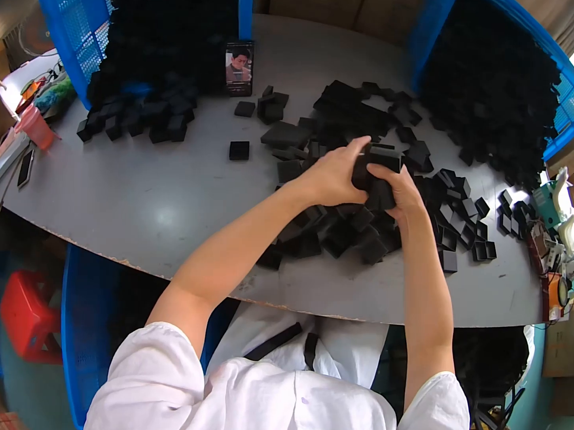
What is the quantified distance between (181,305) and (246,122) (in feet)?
1.555

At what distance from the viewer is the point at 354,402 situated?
0.233 m

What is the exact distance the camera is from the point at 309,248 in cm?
45.2

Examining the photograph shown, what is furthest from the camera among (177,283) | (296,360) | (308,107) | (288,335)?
(308,107)

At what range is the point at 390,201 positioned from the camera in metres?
0.342

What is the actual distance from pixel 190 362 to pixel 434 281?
0.345 meters

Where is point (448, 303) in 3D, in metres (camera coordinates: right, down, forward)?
(0.251, 0.137, 0.304)

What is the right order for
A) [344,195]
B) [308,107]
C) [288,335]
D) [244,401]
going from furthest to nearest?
[308,107] > [288,335] > [344,195] > [244,401]

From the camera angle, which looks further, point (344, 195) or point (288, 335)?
point (288, 335)

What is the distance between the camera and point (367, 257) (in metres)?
0.459

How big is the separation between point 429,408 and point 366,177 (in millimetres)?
333

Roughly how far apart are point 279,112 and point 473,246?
0.624m

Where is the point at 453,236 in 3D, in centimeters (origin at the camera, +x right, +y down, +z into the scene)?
(41.9, 5.0, 51.4)

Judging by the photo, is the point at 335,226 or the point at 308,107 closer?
the point at 335,226

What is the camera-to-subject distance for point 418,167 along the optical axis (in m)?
0.575

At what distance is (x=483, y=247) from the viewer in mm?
514

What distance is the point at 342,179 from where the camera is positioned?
1.043ft

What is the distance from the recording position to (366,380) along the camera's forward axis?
0.436 metres

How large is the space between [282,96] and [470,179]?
0.627 m

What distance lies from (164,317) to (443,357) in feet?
1.270

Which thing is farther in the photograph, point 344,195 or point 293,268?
point 293,268

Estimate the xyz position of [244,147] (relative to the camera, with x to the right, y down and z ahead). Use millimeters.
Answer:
(-97, -156, 547)

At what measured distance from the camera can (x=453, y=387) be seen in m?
0.202
